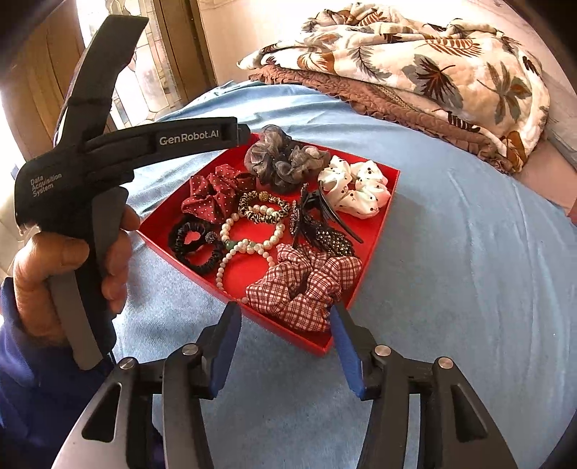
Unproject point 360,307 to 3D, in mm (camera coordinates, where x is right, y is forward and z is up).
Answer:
(67, 184, -52)

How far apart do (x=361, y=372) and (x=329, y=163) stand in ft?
0.805

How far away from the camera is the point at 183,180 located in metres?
0.311

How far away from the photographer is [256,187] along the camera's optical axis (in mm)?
274

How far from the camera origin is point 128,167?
72 mm

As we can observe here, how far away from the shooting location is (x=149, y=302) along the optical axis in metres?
0.194

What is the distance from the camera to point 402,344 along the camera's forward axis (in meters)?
0.158

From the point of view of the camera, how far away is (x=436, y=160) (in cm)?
31.5

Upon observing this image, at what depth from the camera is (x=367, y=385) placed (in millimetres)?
63

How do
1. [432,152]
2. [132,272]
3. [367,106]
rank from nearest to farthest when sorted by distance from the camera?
[132,272] → [432,152] → [367,106]

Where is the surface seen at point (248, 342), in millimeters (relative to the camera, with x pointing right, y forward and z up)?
(-31, 173, -79)

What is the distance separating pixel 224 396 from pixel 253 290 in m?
0.094

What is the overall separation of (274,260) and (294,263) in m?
0.041

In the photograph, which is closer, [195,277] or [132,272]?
[195,277]

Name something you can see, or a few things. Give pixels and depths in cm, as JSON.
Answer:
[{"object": "blue bedsheet", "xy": [469, 289], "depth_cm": 17.8}]

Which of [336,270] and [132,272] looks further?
[132,272]

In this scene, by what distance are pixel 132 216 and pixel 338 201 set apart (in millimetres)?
200

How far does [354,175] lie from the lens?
254mm
